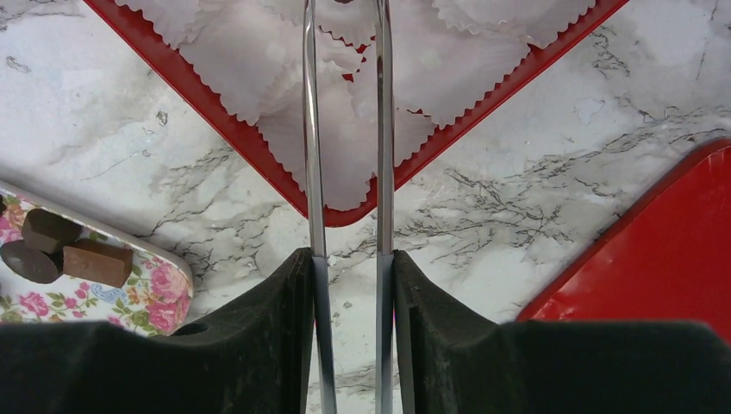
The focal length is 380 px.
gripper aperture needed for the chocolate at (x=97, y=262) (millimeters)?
roughly 23 mm

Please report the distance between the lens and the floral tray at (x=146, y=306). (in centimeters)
The depth is 26.1 cm.

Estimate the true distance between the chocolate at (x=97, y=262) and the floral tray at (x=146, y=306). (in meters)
Somewhere around 0.049 m.

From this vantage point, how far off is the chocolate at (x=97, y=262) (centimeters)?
Roughly 22.9 cm from the viewpoint.

